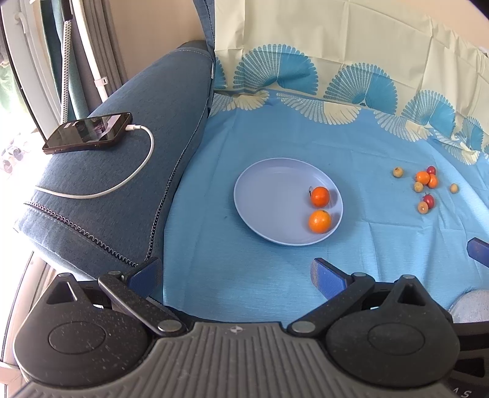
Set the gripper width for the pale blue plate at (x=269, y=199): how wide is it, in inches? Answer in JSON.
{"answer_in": 7.8}

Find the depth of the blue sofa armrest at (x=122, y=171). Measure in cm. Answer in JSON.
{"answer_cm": 27.4}

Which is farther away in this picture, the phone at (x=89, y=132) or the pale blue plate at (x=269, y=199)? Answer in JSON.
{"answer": "pale blue plate"}

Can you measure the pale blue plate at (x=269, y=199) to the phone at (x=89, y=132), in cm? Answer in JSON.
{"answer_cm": 32.8}

